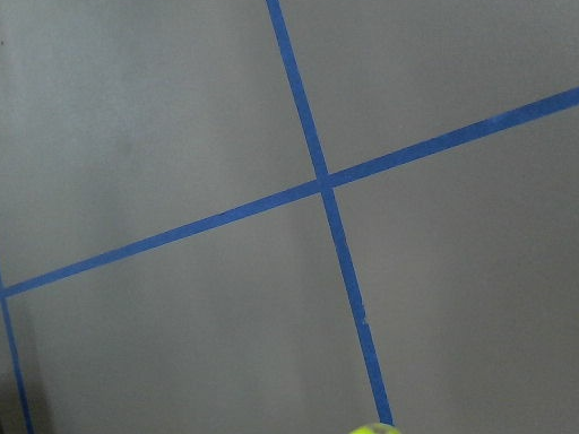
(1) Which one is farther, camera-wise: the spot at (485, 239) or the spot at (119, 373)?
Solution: Farther: the spot at (119, 373)
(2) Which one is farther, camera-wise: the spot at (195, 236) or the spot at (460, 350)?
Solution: Farther: the spot at (195, 236)
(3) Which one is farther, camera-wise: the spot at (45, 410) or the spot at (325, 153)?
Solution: Farther: the spot at (45, 410)
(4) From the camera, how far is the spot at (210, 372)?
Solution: 43.9 centimetres from the camera.
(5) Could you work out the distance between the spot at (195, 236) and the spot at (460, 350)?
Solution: That's roughly 23.0 centimetres.
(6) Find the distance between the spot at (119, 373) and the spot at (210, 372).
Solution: About 10.8 centimetres, straight-line.
